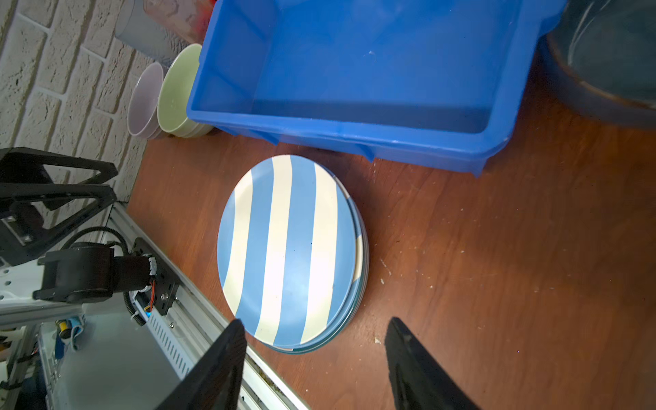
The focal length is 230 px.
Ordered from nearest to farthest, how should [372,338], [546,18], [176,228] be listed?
1. [546,18]
2. [372,338]
3. [176,228]

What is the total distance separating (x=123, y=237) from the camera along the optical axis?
59.5cm

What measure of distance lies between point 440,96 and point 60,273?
58.4 cm

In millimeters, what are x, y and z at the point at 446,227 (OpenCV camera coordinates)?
(127, 25, 221)

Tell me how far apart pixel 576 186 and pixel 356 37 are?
0.892 ft

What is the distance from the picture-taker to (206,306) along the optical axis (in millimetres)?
385

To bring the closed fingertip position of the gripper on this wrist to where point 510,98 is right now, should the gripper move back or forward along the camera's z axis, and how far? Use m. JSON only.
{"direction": "forward", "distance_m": 0.034}

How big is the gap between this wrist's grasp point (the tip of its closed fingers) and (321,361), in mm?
211

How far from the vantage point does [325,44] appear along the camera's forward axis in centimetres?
32.8

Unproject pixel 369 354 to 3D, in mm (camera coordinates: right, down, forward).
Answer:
(57, 150, 239)

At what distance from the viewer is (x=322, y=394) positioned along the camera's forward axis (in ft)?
0.847

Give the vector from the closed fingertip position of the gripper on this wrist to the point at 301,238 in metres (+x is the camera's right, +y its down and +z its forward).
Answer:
(-0.015, -0.009, 0.165)

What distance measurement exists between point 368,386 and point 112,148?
786 mm

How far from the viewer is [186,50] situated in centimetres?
42.4

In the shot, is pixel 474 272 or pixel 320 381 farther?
pixel 320 381

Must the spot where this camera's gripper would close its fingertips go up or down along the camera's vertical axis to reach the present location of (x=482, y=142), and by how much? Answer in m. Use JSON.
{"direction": "up", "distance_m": 0.081}

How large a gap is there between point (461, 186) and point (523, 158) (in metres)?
0.051

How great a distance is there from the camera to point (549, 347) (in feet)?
0.567

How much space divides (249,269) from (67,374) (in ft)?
2.546

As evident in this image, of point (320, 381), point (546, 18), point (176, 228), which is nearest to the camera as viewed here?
point (546, 18)

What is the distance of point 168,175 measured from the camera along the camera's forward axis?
530mm

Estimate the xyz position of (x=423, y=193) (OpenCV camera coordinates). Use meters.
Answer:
(0.112, -0.006, 0.237)

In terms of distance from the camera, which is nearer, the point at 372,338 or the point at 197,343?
the point at 372,338

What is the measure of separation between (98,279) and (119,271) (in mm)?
38

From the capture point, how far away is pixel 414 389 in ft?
0.239

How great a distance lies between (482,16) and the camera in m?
0.230
